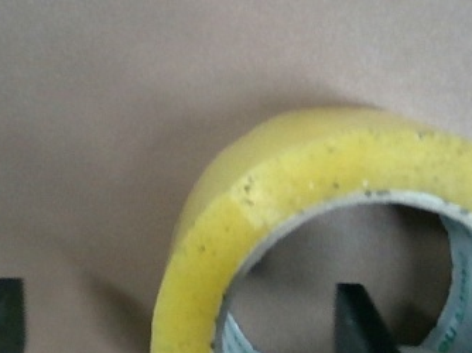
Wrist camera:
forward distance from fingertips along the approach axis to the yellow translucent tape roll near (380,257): 0.9 centimetres.
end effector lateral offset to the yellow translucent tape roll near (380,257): Right by 6.3 centimetres.
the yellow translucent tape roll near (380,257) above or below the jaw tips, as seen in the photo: Above.
